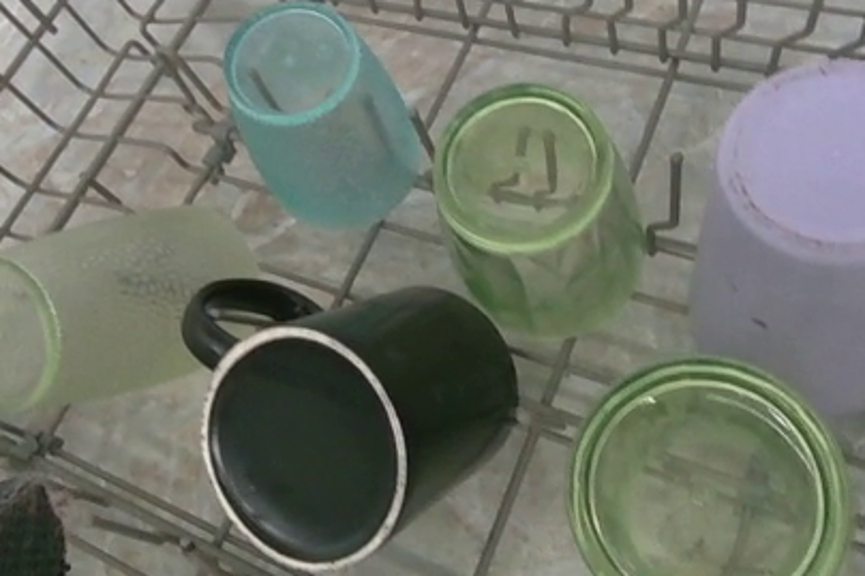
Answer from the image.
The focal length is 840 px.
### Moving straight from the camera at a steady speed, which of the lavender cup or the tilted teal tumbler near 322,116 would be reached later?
the tilted teal tumbler

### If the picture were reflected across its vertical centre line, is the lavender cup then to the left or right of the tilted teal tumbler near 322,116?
left

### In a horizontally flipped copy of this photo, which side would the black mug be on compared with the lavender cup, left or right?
right

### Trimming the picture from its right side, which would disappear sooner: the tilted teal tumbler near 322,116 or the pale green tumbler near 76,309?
the tilted teal tumbler

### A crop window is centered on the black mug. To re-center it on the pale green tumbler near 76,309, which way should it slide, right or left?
left

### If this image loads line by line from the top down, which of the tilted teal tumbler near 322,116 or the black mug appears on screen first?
the tilted teal tumbler

